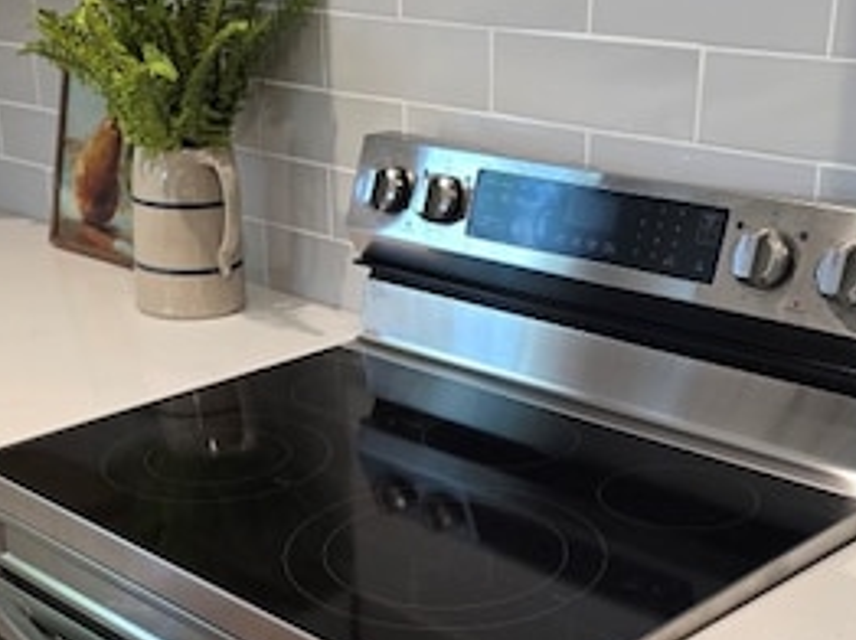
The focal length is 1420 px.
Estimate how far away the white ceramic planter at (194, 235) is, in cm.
175.3
